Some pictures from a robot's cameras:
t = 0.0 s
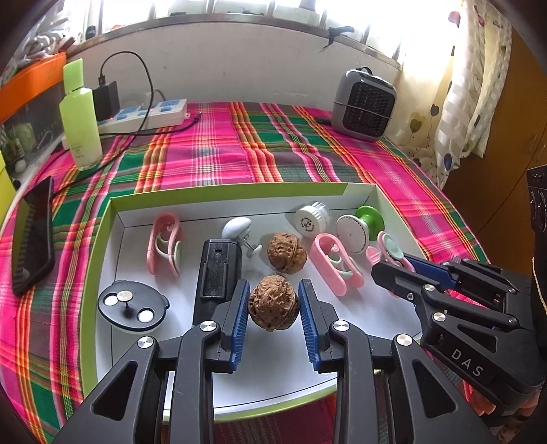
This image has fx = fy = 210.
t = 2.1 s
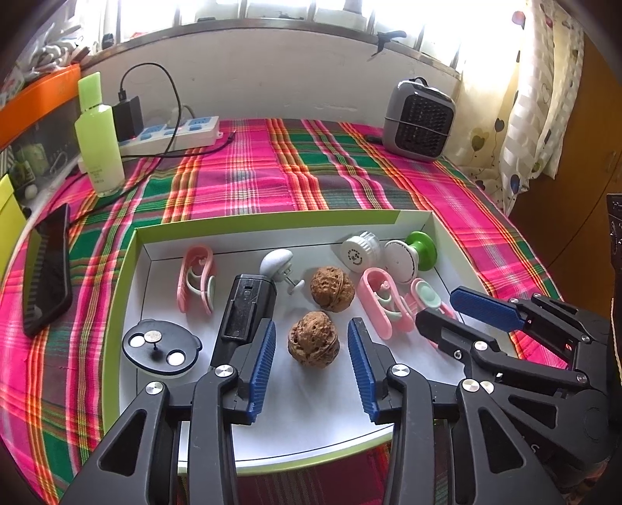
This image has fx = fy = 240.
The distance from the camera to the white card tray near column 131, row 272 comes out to 13 cm.
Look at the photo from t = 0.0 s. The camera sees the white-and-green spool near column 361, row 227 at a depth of 15 cm.
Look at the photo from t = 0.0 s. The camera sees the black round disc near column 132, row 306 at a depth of 10 cm.
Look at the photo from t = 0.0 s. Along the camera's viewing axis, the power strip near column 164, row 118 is 27 cm out.
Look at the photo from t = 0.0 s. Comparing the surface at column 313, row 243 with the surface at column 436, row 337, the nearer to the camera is the surface at column 436, row 337.
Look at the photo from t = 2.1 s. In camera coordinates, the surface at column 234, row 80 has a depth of 37 cm.
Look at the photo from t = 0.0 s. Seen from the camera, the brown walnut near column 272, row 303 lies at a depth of 10 cm.
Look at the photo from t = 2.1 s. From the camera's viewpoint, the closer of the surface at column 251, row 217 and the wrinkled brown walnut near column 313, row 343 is the wrinkled brown walnut near column 313, row 343.
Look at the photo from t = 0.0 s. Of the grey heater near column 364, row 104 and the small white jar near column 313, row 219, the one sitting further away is the grey heater.
